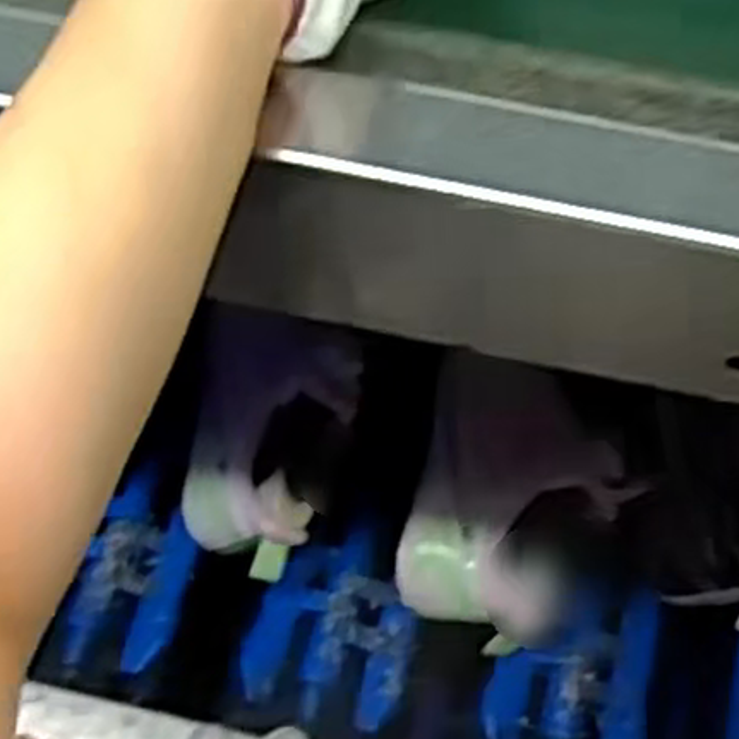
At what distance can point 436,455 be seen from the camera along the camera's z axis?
2.478 feet

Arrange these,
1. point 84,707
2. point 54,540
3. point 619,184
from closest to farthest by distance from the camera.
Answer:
point 54,540
point 619,184
point 84,707

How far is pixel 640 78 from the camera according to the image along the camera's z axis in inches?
16.12

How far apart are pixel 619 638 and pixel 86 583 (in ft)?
1.048

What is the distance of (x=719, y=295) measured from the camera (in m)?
0.399

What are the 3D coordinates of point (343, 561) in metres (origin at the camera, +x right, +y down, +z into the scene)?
(-0.016, 0.118, 0.769)

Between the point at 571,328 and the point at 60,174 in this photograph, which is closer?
the point at 60,174

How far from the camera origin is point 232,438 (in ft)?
2.465

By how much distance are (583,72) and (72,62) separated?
0.165 meters

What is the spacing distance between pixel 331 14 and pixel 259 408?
0.394 m

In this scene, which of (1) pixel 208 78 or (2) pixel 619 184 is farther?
(2) pixel 619 184

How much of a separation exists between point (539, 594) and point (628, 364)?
0.339 metres

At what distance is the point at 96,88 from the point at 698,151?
0.176 metres

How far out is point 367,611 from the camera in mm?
745

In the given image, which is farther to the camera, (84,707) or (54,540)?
(84,707)

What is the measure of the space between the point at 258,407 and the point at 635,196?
41.0 cm

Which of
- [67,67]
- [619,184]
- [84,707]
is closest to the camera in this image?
[67,67]

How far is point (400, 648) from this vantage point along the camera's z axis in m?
0.734

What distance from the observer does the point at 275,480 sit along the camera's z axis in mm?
733

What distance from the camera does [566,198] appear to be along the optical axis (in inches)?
14.66

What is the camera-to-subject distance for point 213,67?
0.342 meters

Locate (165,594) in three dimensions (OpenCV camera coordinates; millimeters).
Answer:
(-122, 135, 749)

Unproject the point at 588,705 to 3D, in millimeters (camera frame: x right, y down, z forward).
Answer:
(128, 195, 715)
